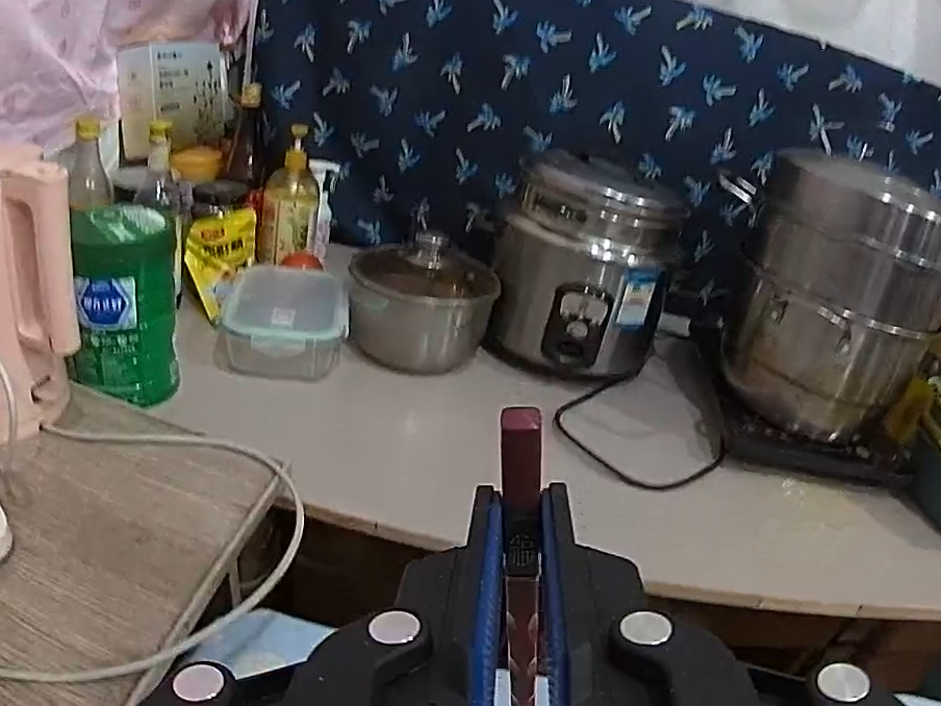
**Question:** Point to the small lidded pot, then give the depth in cm.
**Answer:** 424,304, 72 centimetres

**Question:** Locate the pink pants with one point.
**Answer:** pink pants not found

**Question:** Find a grey counter. Give the pixel, then the depth in cm.
**Answer:** 414,430, 66 centimetres

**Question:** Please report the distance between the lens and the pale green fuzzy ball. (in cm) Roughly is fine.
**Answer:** not in this picture

